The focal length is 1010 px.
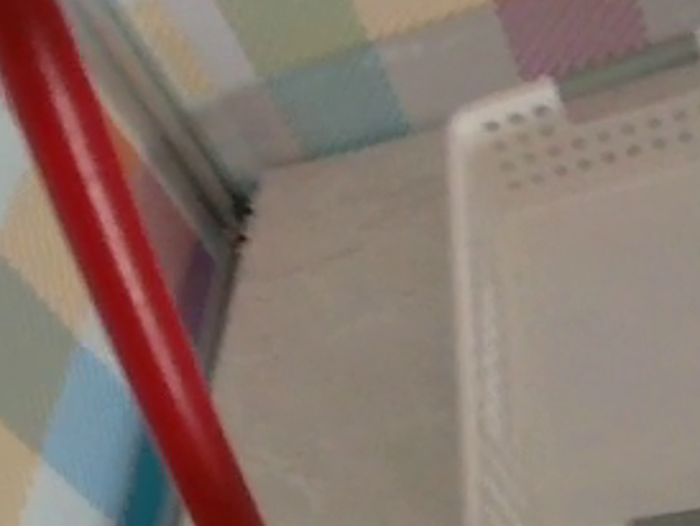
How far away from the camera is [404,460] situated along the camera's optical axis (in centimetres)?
54.9

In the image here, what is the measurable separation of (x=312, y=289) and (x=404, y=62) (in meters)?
0.174

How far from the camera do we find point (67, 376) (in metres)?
0.601

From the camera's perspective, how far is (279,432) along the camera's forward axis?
0.600 m

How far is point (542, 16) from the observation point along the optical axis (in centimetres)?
67.5

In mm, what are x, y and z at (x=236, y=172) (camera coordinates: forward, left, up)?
(798, 91, 71)

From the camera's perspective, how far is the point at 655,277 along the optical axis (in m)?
0.559

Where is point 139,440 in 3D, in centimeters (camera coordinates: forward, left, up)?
(65.9, 14.0, -11.9)

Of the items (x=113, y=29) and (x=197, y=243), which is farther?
(x=197, y=243)

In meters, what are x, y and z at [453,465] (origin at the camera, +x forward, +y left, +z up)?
(0.535, -0.055, -0.109)

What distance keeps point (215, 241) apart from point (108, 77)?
163 millimetres

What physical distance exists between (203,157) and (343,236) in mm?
149

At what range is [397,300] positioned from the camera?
636 millimetres

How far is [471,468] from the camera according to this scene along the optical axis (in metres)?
0.429

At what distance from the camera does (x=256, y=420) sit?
2.014 ft

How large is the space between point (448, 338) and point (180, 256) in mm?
254

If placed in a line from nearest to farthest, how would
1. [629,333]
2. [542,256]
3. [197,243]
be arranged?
1. [629,333]
2. [542,256]
3. [197,243]

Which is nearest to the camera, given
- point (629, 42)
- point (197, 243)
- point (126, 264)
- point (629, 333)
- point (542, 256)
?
point (126, 264)

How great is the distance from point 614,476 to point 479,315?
103 mm

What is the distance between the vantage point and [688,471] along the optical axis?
0.476 metres

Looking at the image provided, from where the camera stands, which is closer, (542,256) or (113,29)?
(542,256)

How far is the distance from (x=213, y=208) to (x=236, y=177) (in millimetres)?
30
